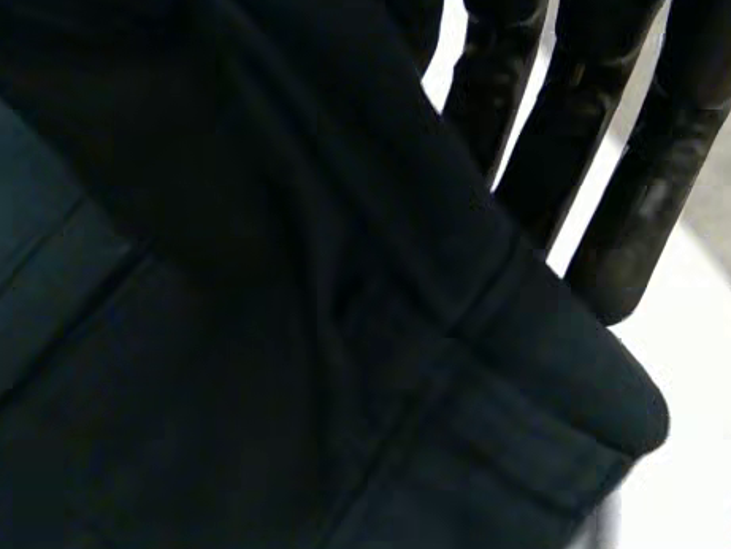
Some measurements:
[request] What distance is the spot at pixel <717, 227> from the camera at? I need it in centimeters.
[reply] 52.7 centimeters
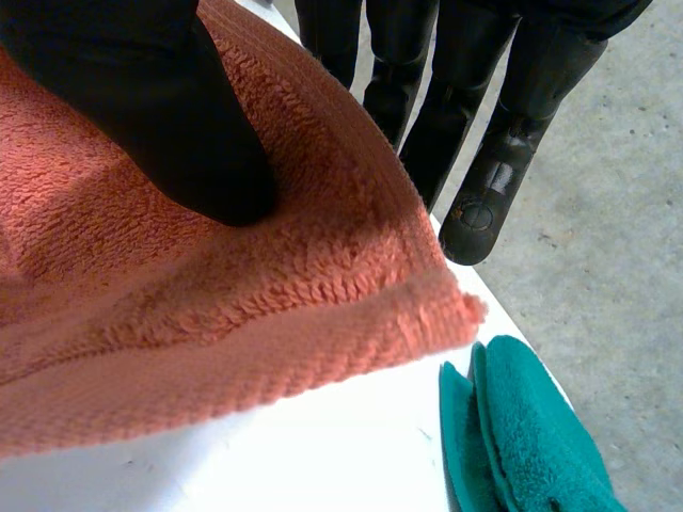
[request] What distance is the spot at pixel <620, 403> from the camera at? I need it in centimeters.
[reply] 59.9 centimeters
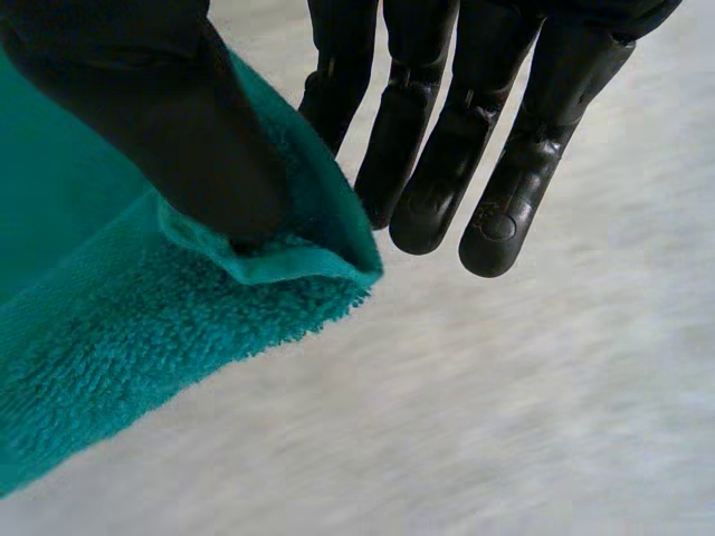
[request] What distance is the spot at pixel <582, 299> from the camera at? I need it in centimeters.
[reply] 66.2 centimeters
